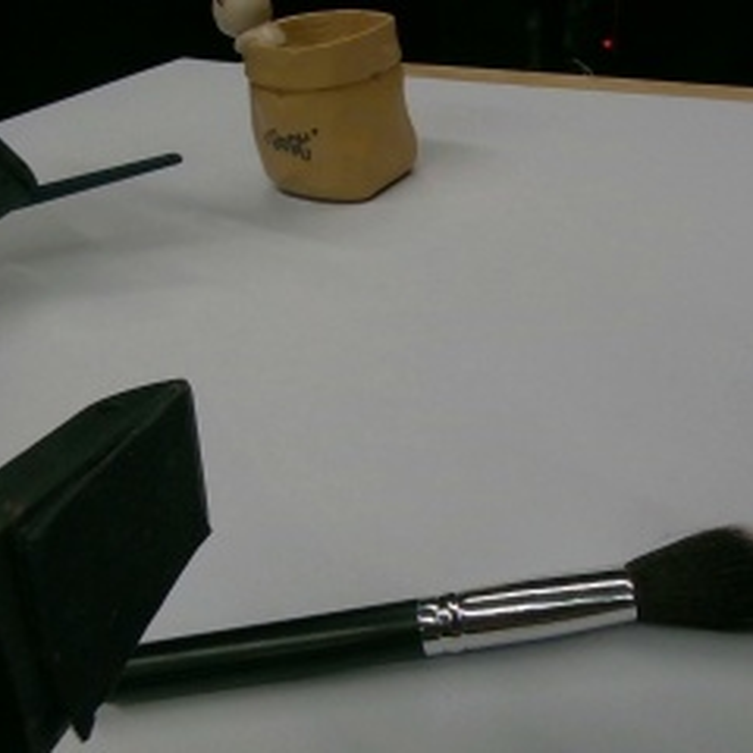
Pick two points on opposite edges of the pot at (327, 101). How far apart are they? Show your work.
Actual size ≈ 7.6 cm
Opposite edges: (254, 122), (402, 95)
Apparent size = √((402 - 254)² + (122 - 95)²) = 150 px
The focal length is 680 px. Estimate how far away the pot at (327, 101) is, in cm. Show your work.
Depth = focal length · actual size / apparent size = 680 · 7.6 / 150 = 34.5 cm
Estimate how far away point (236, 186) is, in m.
0.388
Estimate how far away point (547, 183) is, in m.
0.341
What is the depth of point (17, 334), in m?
0.284
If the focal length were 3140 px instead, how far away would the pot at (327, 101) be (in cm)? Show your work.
Depth = focal length · actual size / apparent size = 3140 · 7.6 / 150 = 159.1 cm
